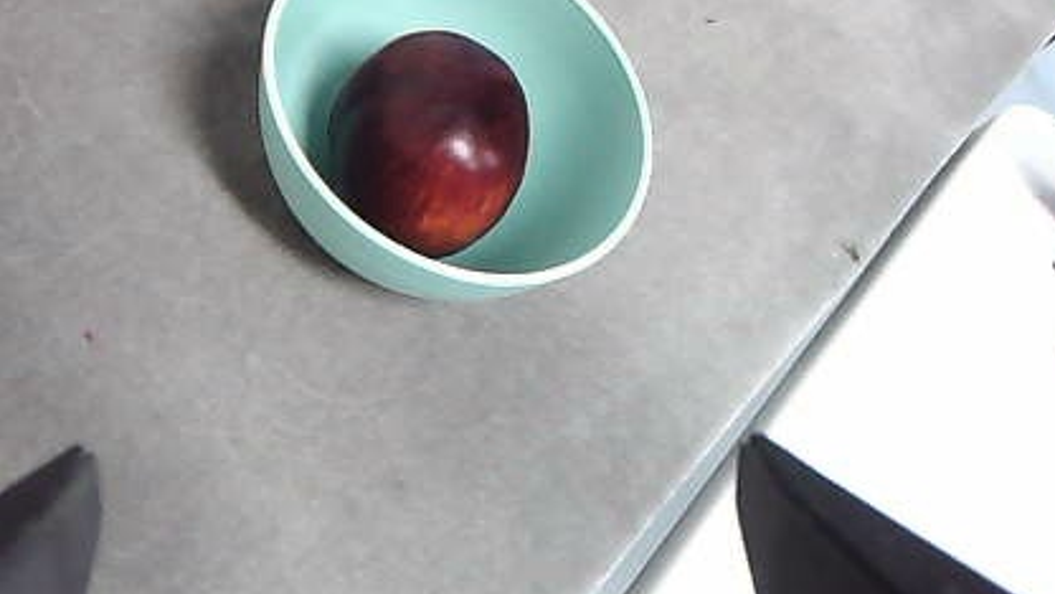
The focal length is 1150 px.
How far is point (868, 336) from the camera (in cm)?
41.7
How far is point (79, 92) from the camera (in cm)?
34.5
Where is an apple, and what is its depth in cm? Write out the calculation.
Location: (429, 120)
Opposite edges: (350, 77), (510, 197)
Size in pixels = √((510 - 350)² + (197 - 77)²) = 200 px
True size ≈ 5.9 cm
Depth = focal length · true size / size in pixels = 1150 · 5.9 / 200 = 33.9 cm
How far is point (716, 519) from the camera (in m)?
0.359
